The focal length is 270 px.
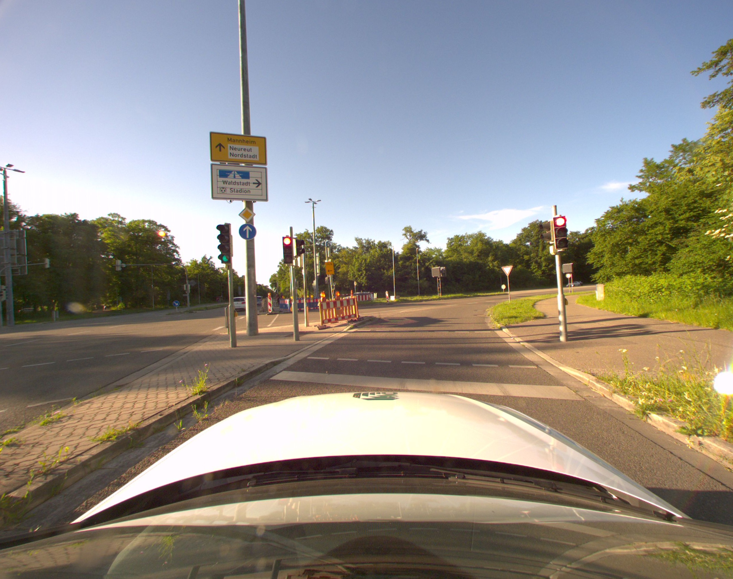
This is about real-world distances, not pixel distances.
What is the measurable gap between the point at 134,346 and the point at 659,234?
30624mm

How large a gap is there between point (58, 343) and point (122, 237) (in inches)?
2344

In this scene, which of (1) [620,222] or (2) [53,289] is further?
(2) [53,289]

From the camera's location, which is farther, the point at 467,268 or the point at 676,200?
the point at 467,268

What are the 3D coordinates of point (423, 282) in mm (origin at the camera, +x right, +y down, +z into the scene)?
(11484, -1205, 61114)

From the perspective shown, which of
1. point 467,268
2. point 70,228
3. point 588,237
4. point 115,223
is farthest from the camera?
point 467,268

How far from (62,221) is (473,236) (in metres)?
84.8

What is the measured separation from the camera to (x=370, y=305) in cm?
2654

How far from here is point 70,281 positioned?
45.1 m

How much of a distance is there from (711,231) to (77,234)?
69024mm

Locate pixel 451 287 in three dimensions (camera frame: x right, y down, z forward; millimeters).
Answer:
(19112, -183, 65492)

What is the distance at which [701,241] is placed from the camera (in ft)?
39.7

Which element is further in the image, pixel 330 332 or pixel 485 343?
pixel 330 332

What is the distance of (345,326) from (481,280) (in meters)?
67.6

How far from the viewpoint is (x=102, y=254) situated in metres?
49.0

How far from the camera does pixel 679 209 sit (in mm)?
19469

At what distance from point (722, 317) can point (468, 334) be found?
618cm

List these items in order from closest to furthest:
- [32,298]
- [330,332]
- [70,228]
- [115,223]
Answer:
[330,332] → [32,298] → [70,228] → [115,223]

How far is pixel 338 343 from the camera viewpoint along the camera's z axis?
7608 mm

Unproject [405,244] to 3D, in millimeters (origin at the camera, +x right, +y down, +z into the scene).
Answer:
(8621, -10898, 69112)

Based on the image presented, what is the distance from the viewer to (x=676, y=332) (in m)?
6.72

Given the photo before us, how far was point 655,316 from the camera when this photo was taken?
29.9 feet

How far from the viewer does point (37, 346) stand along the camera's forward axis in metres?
9.66
